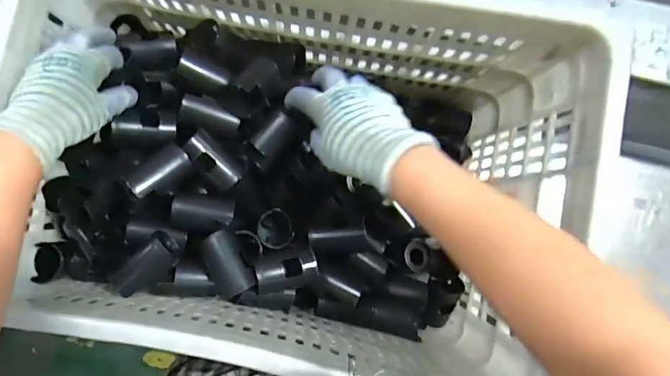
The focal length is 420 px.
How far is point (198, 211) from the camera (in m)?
0.44
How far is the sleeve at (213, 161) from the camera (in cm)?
46.0
